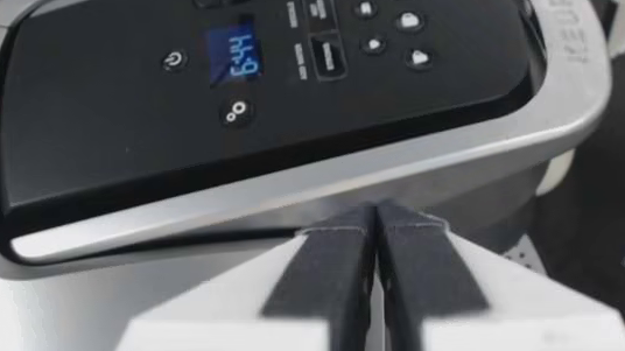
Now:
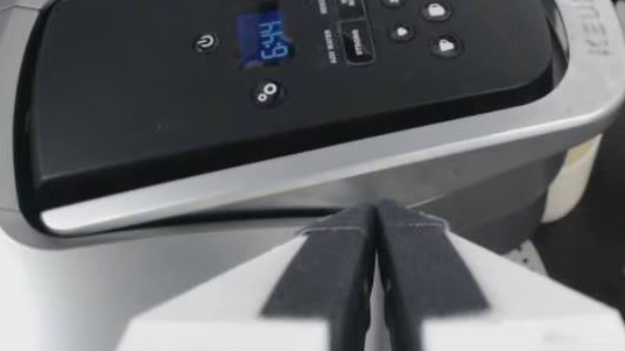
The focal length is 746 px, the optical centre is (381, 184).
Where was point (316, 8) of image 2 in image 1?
[286, 21]
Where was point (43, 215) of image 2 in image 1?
[14, 243]
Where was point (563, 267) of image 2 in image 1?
[560, 259]
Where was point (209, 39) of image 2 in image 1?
[177, 56]
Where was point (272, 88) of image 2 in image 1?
[241, 106]
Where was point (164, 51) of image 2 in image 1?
[134, 70]
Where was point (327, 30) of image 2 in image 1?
[297, 44]
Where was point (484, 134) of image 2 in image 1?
[459, 149]
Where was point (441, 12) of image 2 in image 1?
[414, 22]
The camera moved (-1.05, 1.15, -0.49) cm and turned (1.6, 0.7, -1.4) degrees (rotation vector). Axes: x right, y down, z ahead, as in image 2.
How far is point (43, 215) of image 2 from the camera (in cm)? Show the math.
Same point in image 1: (14, 243)
Lens distortion: small
With the camera's turn undone = (14, 243) rotated by (-1.6, -0.7, 1.4) degrees = (0, 255)
Shift in x = 0 - 43 = -43 px
Pixels from centre = 0 - 381 = -381 px
Depth = (focal length · move right - pixels from centre · move ahead) / shift = (746 · (-1.05) - (-381) · (-0.49)) / (-43) = (-783.3 - 186.69) / (-43) = -969.99 / (-43) = 22.6 cm
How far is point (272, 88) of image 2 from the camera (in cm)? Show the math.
Same point in image 1: (241, 106)
Lens distortion: small
With the camera's turn undone = (241, 106) rotated by (-1.6, -0.7, 1.4) degrees = (234, 123)
Shift in x = 234 - 272 = -38 px
Pixels from centre = 234 - 381 = -147 px
Depth = (focal length · move right - pixels from centre · move ahead) / shift = (746 · (-1.05) - (-147) · (-0.49)) / (-38) = (-783.3 - 72.03) / (-38) = -855.33 / (-38) = 22.5 cm
